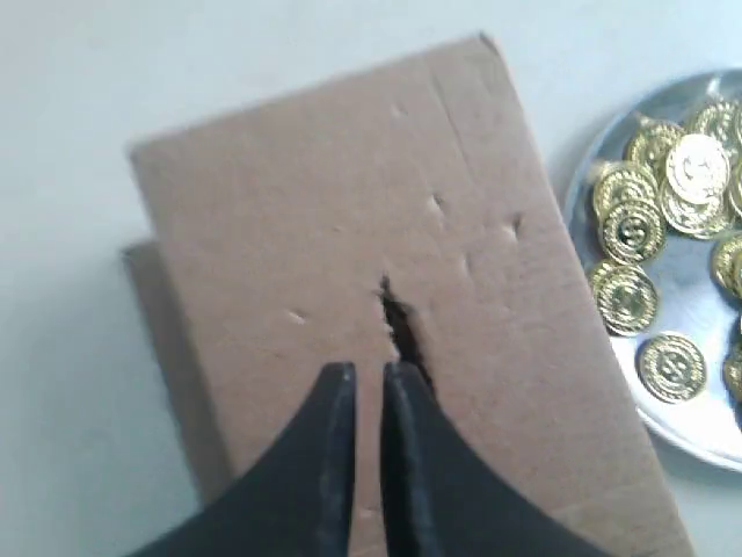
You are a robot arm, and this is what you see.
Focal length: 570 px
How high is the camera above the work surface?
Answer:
298 mm
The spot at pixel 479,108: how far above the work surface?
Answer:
108 mm
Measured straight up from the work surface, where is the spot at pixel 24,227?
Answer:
0 mm
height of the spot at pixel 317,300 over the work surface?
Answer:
107 mm
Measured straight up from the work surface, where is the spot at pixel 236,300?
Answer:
107 mm
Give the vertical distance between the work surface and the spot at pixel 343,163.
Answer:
108 mm
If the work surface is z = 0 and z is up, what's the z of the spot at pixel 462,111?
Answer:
108 mm
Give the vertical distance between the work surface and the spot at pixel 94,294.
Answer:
0 mm
